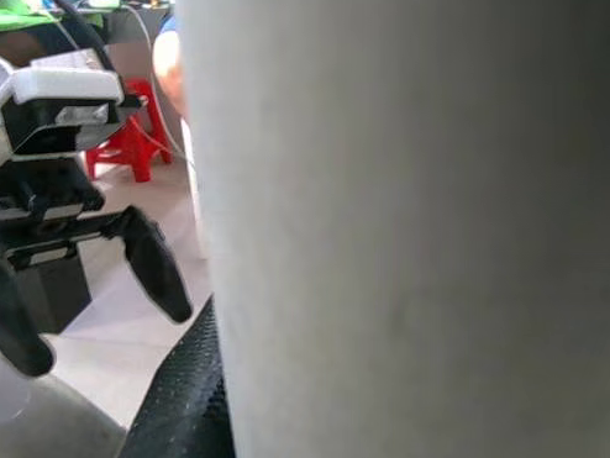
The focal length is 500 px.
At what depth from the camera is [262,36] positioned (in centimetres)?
5.0

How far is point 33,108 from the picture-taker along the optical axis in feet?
0.684

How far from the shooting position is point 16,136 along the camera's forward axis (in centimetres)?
22.2

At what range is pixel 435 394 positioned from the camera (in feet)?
0.198

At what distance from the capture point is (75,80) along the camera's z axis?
0.215m

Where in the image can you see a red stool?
[131,141]

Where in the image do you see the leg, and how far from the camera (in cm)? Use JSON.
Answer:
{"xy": [431, 208], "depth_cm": 5.1}

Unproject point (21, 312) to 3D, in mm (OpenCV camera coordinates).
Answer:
(-120, 36, 220)

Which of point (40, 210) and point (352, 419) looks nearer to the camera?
point (352, 419)

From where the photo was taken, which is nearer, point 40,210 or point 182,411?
point 182,411

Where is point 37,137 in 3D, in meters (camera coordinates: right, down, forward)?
(-0.118, -0.040, 0.225)

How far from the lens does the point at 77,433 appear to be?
13.78 inches

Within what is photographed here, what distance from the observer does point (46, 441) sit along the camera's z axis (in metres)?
0.331

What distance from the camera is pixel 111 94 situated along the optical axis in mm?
225

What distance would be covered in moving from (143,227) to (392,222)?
23.9cm

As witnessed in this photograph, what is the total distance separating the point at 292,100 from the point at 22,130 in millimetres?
207

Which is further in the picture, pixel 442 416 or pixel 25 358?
pixel 25 358

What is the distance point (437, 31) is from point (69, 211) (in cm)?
25.9

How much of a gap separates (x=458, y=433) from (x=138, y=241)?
236 mm
